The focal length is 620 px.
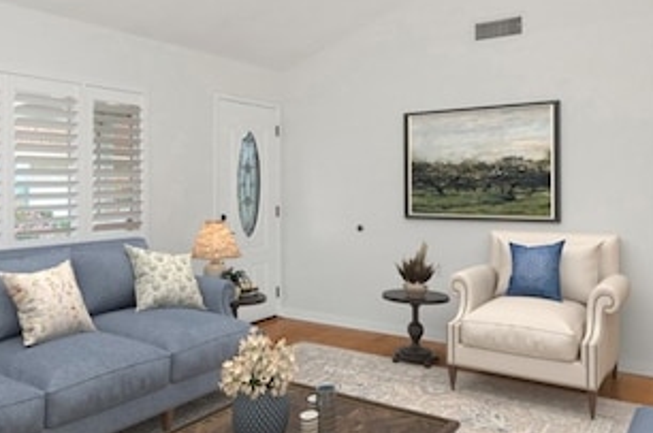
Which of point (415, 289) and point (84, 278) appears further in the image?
point (415, 289)

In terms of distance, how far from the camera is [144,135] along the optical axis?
469cm

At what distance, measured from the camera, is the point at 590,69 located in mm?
4928

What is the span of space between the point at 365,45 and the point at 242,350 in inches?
163

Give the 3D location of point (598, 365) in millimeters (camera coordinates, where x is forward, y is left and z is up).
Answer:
(3966, -1529, -855)

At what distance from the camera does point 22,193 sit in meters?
3.79

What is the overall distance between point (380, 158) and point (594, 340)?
245 cm

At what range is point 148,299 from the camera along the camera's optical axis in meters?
3.80

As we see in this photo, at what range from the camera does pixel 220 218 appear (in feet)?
17.6

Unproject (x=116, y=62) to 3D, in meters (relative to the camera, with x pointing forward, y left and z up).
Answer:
(4.43, 1.59, 1.16)

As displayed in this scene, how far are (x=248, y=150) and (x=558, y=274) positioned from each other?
2809 mm

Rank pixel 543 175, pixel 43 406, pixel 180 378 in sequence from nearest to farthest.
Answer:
pixel 43 406 < pixel 180 378 < pixel 543 175

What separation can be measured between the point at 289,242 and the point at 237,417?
4.21 metres

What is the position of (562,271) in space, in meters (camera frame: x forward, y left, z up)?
(4.75, -1.61, -0.38)

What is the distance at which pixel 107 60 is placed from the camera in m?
4.36

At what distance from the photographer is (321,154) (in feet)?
19.9

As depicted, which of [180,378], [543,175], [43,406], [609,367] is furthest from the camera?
[543,175]

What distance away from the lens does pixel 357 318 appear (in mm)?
5936

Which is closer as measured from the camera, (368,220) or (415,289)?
(415,289)

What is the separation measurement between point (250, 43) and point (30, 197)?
8.00 ft

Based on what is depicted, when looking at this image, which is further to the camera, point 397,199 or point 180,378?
point 397,199

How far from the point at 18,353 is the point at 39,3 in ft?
7.52

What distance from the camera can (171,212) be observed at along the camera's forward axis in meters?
4.96
